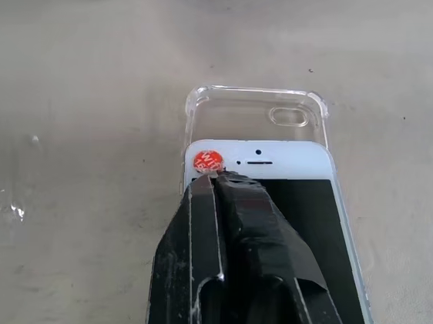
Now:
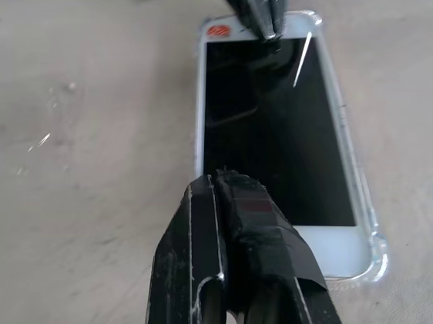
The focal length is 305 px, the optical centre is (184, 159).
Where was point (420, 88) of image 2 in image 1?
[417, 220]
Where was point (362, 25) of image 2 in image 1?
[364, 130]
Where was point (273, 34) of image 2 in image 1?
moved
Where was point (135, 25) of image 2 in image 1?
[116, 78]
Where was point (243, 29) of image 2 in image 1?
moved
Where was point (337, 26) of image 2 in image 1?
[339, 126]
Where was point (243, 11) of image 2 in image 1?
moved
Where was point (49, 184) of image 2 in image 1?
out of view
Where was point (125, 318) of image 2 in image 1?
out of view
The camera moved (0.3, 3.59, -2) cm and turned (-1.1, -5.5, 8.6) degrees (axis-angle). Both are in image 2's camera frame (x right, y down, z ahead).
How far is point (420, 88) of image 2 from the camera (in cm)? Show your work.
In image 1: (417, 220)
Lens distortion: small
Corrected for the turn = (417, 220) rotated by (1.1, 5.5, -8.6) degrees = (473, 178)
Disparity in y = 178 − 88 = 90 px
Pixels from centre = 178 − 159 = 19 px
Depth = (focal length × move down − pixels from centre × move ahead) ÷ disparity = (305 × 3.59 − 19 × (-2)) ÷ 90 = (1094.95 − (-38)) ÷ 90 = 1132.95 ÷ 90 = 12.6 cm
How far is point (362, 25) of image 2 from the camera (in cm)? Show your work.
In image 1: (364, 130)
Lens distortion: small
Corrected for the turn = (364, 130) rotated by (1.1, 5.5, -8.6) degrees = (399, 91)
Disparity in y = 91 − 25 = 66 px
Pixels from centre = 91 − 159 = -68 px
Depth = (focal length × move down − pixels from centre × move ahead) ÷ disparity = (305 × 3.59 − (-68) × (-2)) ÷ 66 = (1094.95 − 136) ÷ 66 = 958.95 ÷ 66 = 14.5 cm
